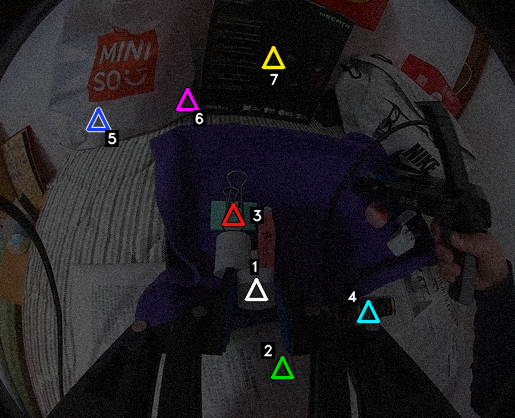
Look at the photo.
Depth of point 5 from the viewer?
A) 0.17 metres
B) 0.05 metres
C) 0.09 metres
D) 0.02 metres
A

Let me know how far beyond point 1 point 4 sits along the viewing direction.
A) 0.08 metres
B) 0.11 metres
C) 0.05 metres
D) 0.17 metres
C

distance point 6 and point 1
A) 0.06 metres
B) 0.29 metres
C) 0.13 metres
B

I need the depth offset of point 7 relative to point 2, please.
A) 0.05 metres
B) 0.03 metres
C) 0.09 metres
C

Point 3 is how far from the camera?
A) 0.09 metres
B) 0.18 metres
B

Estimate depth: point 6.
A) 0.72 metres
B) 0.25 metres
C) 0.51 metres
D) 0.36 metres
B

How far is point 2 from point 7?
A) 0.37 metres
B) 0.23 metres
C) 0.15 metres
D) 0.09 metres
A

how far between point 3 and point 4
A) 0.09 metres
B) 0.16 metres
B

